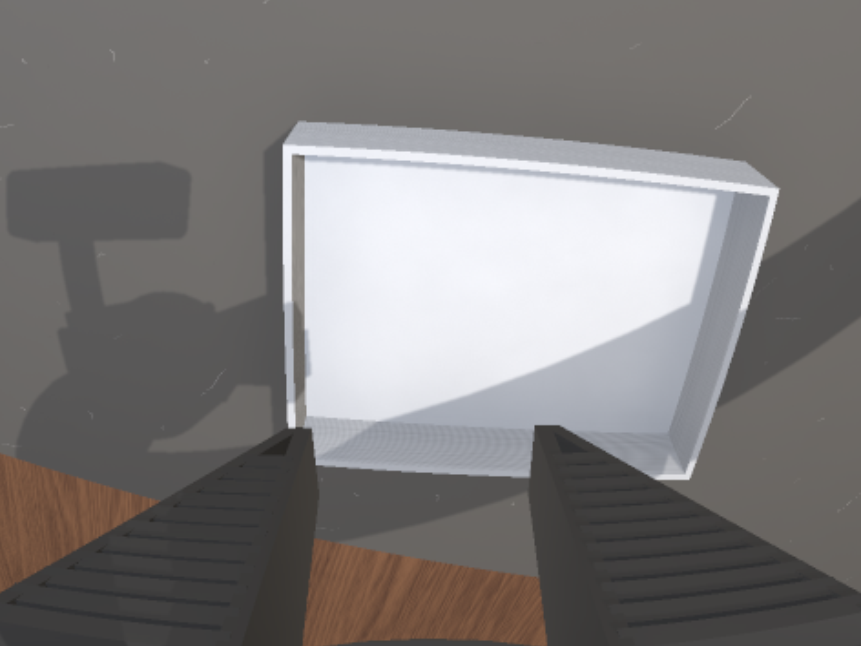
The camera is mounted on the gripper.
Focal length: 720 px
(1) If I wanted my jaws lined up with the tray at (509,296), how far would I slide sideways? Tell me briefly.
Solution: 4.0 cm to the right.
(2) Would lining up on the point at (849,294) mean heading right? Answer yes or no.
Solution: yes
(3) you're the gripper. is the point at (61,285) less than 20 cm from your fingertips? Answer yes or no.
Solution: no
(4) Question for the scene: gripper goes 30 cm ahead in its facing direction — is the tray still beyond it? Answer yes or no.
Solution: no
